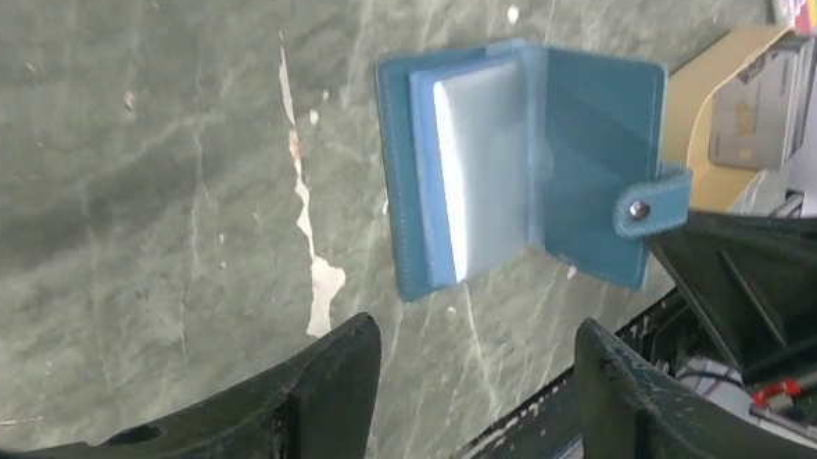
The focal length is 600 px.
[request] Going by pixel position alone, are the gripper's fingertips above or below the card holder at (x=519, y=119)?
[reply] Below.
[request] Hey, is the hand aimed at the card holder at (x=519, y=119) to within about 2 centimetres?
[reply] No.
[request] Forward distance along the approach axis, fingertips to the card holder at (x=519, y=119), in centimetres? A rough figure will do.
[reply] 14 centimetres.
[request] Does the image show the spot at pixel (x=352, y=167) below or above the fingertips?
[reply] Above.
